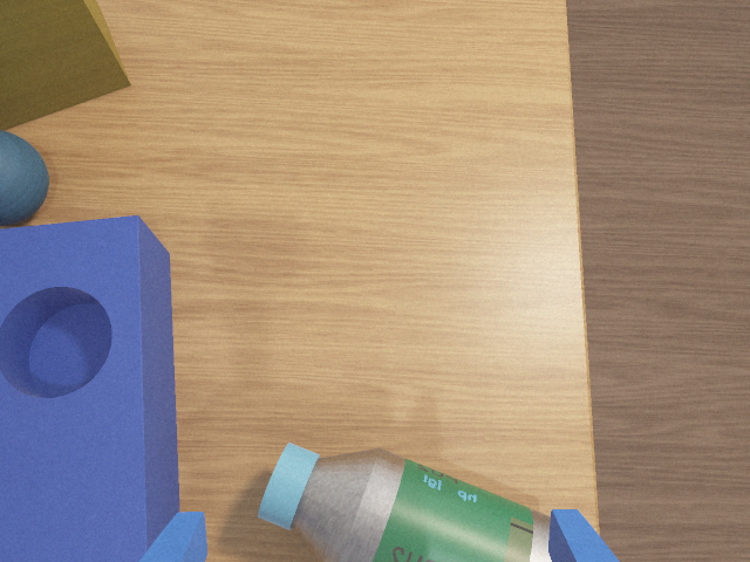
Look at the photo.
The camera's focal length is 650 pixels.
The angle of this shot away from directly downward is 17 degrees.
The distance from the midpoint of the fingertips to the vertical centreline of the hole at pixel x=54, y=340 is 13.3 cm.
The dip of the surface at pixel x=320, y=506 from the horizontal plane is 31 degrees.
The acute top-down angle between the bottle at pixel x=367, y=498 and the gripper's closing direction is 22 degrees.
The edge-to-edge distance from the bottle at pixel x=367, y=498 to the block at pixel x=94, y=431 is 3.6 cm.
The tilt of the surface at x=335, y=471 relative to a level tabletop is 48 degrees.
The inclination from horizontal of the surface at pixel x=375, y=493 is 22 degrees.
